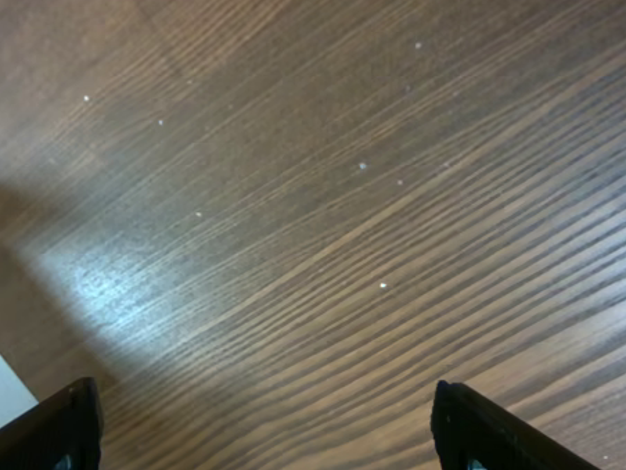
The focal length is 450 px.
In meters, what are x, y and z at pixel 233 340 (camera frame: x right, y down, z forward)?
(-0.050, 0.065, 0.274)

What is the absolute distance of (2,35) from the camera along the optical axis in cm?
26.5

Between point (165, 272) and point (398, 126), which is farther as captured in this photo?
point (165, 272)

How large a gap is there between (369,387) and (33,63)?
11.21 inches

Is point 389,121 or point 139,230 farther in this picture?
point 139,230

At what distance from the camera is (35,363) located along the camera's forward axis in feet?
0.97

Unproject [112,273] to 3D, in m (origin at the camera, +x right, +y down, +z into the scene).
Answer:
(-0.128, 0.025, 0.278)

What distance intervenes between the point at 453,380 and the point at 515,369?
34 mm

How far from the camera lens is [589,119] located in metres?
0.23

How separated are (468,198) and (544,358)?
0.317 ft

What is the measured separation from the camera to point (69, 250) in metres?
0.28

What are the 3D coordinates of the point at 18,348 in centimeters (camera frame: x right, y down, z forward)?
(-20.4, 7.9, 29.5)

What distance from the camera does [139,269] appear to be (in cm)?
27.5

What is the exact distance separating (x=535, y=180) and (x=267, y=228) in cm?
14.4

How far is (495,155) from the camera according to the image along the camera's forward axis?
0.24m

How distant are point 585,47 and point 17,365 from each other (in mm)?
392

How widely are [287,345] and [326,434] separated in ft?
0.20

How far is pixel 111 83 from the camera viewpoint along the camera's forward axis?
0.26 m

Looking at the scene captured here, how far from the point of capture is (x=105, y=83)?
26.1cm

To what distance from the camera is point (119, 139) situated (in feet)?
0.87

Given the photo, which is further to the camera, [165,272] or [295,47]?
[165,272]
